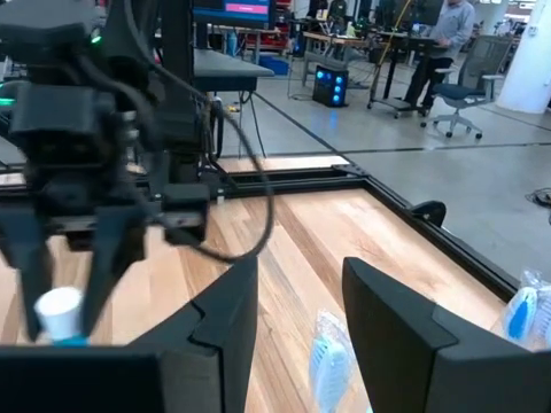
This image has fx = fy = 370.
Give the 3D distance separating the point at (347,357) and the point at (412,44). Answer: 5.229 meters
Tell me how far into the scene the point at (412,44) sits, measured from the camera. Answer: 4.652 meters
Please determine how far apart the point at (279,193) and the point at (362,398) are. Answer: 0.439 meters
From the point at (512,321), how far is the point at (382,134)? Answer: 4.260 meters
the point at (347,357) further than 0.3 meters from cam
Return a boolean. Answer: false
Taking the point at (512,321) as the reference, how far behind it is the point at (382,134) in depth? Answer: 4.027 meters
